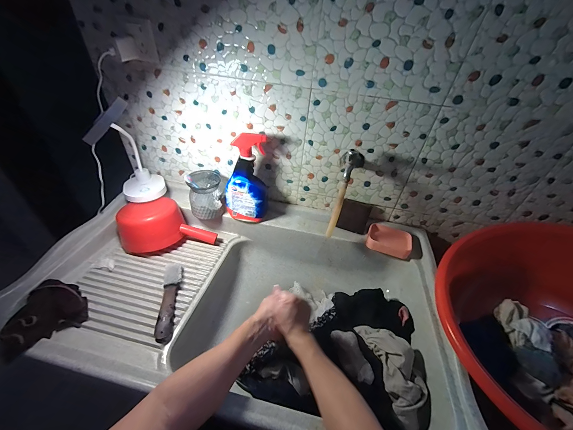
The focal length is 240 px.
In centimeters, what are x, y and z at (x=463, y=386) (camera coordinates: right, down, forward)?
(32.9, 31.9, 44.7)

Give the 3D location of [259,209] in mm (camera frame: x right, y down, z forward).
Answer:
(-85, -17, 747)

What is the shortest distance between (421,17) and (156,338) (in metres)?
0.827

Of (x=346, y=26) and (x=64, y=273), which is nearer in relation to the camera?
(x=346, y=26)

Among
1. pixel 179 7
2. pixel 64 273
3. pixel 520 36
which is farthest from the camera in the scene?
pixel 64 273

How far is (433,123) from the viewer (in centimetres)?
56.7

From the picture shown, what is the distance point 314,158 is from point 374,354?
0.520 meters

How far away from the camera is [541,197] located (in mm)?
623

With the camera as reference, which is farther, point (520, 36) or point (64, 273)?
point (64, 273)

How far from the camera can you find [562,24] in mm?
424

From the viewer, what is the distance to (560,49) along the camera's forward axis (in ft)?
1.456

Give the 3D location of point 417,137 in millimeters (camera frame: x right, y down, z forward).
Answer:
(324, -192, 594)

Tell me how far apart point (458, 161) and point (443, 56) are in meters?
0.250

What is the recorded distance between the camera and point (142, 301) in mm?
590

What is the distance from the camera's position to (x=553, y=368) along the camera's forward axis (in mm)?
487

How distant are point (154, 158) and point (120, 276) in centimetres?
39.1

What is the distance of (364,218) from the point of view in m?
0.743

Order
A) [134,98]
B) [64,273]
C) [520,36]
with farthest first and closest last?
1. [134,98]
2. [64,273]
3. [520,36]

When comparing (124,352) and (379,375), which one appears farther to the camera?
(379,375)

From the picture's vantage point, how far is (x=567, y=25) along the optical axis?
0.423m

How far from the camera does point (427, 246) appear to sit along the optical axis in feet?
2.321

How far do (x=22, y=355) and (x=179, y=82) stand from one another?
0.663m

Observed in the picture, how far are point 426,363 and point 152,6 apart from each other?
0.997m
